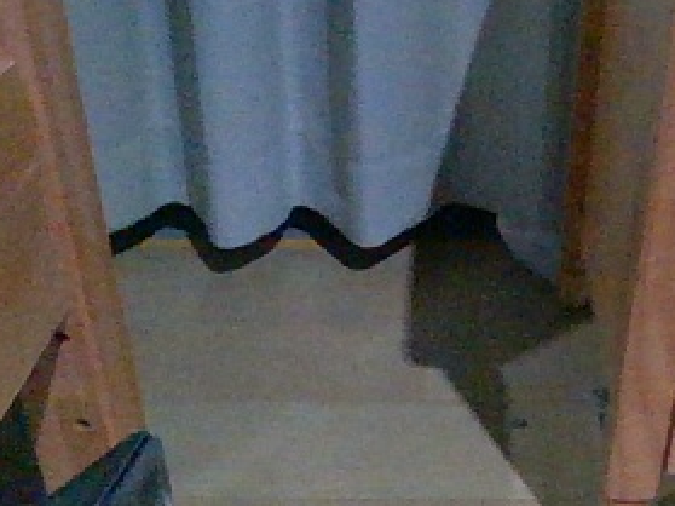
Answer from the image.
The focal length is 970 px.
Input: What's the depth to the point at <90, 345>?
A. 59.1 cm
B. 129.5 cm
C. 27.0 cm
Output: A
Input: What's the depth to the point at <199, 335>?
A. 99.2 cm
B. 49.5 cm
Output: A
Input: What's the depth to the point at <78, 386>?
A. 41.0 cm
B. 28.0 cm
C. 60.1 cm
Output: C
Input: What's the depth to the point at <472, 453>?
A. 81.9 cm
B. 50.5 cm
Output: A
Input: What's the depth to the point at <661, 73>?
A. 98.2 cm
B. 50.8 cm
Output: B
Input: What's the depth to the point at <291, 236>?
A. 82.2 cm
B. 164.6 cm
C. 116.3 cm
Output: C
